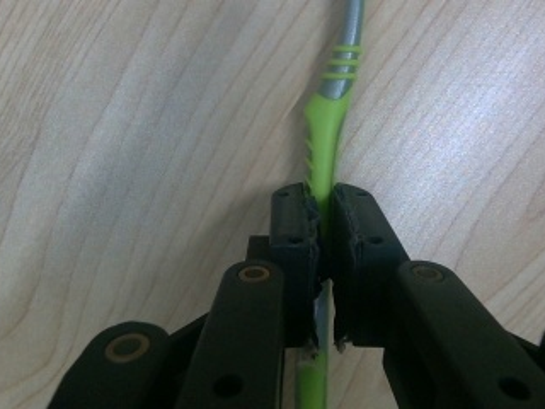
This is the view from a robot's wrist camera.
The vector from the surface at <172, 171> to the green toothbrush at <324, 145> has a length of 4.7cm.
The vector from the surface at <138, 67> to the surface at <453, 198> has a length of 9.9cm.
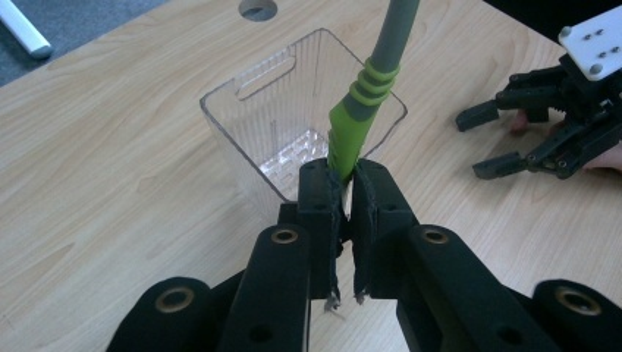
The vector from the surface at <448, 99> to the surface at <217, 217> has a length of 28.4cm.
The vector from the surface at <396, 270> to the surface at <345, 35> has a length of 37.4cm.
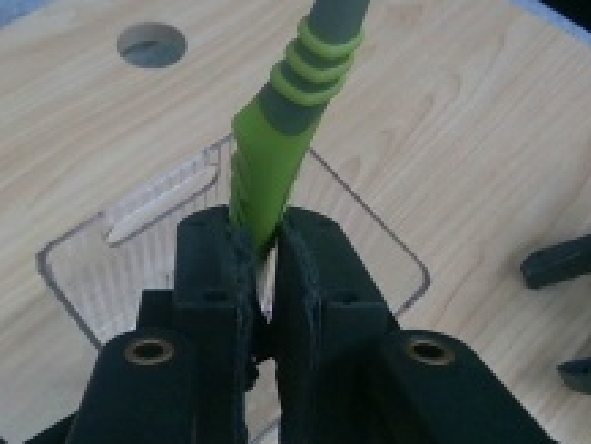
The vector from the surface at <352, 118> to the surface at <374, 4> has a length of 12.7cm.
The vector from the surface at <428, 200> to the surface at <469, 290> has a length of 6.2cm.
